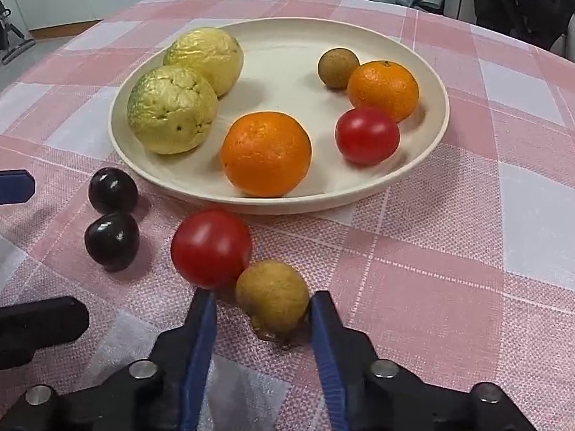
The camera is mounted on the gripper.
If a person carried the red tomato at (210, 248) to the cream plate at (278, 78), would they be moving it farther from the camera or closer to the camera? farther
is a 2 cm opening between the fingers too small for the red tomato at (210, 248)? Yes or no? Yes
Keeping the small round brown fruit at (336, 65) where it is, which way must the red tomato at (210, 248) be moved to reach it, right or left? right
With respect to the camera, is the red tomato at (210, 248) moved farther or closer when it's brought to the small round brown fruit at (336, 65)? farther
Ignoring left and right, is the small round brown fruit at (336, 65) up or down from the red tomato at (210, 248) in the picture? up
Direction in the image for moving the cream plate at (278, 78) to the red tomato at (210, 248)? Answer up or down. down
